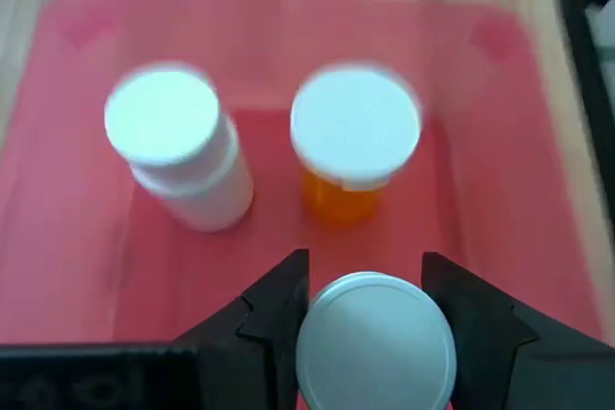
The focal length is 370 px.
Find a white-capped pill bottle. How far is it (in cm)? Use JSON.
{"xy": [377, 340], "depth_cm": 7.9}
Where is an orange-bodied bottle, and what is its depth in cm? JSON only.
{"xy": [353, 143], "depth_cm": 11.9}
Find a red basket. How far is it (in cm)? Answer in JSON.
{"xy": [63, 256], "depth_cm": 17.0}
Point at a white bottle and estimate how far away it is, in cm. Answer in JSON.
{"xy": [176, 143], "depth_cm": 11.3}
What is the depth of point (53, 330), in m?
0.160
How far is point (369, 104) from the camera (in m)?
0.124
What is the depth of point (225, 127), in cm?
12.5
